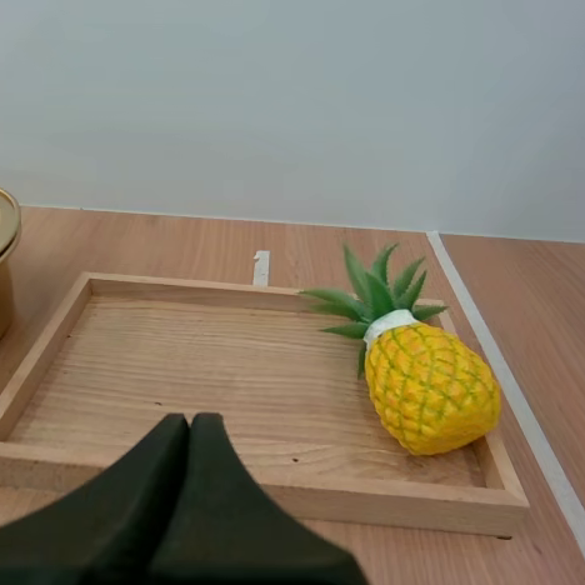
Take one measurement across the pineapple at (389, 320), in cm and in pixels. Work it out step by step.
Real size ≈ 13.3 cm
Endpoints: (345, 248), (465, 444)
Size in the image = √((465 − 345)² + (444 − 248)²) = 230 px
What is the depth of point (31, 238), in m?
0.439
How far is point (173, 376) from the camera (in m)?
0.293
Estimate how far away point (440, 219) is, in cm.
47.0
